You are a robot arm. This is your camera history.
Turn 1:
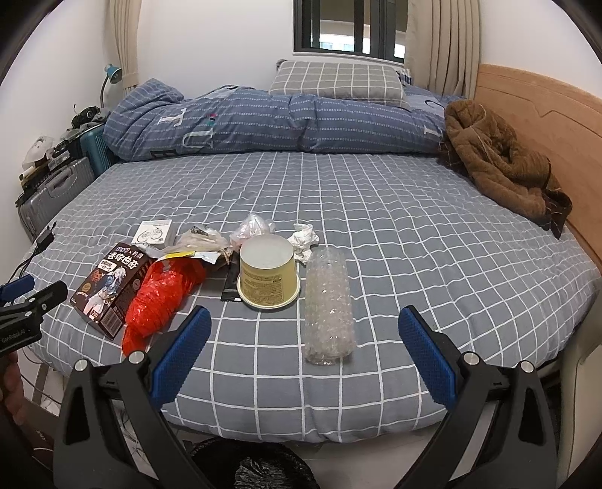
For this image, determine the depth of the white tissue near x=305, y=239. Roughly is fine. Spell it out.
three hundred sixty-three millimetres
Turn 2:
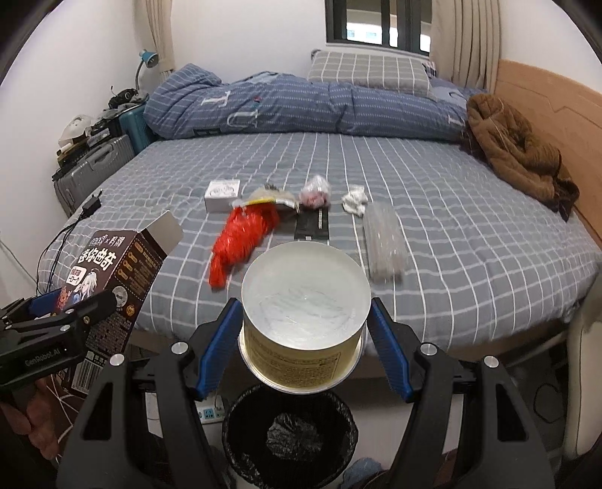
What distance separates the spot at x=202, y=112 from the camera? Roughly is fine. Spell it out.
eight hundred eighty-one millimetres
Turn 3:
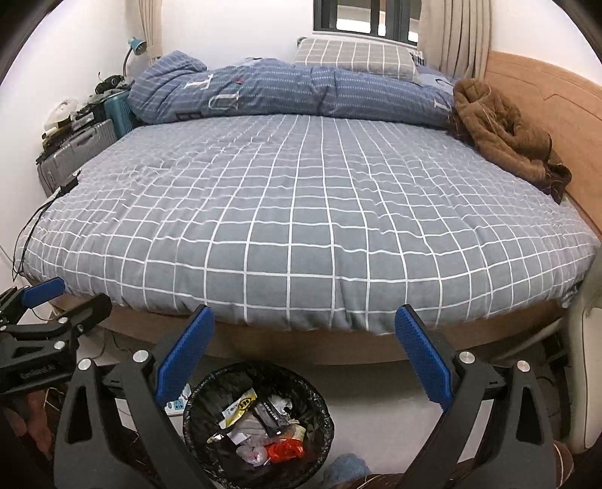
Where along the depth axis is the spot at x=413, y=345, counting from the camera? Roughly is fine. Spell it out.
eighty-eight millimetres
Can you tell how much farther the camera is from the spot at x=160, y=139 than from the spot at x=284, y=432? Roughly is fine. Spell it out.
three hundred seven millimetres
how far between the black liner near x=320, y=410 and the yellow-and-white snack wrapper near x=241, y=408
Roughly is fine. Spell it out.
one hundred eighty-eight millimetres
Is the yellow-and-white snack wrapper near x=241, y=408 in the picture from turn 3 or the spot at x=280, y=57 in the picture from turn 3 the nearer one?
the yellow-and-white snack wrapper near x=241, y=408 in the picture from turn 3
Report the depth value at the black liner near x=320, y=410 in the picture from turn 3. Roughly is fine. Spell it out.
three hundred forty-four millimetres
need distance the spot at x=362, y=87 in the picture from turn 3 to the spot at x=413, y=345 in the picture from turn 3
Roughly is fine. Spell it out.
nine hundred seventy-two millimetres
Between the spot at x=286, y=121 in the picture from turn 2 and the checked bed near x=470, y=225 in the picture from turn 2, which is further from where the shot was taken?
the spot at x=286, y=121 in the picture from turn 2
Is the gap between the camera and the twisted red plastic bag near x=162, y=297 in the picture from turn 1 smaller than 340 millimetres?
yes
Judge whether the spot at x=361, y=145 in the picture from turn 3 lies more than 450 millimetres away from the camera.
yes
